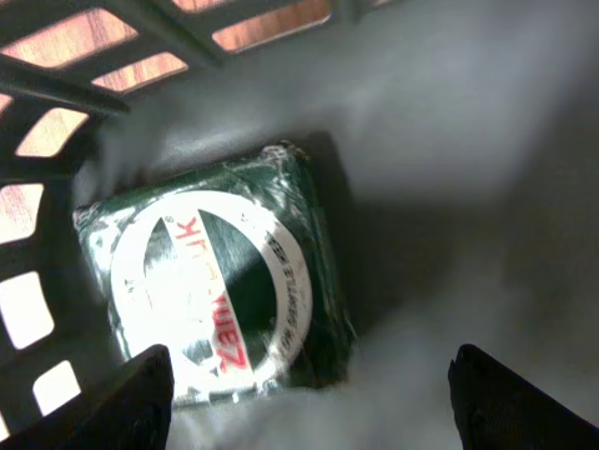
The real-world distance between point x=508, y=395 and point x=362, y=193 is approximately 2.9 inches.
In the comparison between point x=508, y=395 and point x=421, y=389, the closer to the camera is point x=508, y=395.
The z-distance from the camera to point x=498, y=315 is 5.1 inches.
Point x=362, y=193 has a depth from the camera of 5.1 inches.
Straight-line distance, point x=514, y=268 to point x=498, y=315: 0.6 inches.
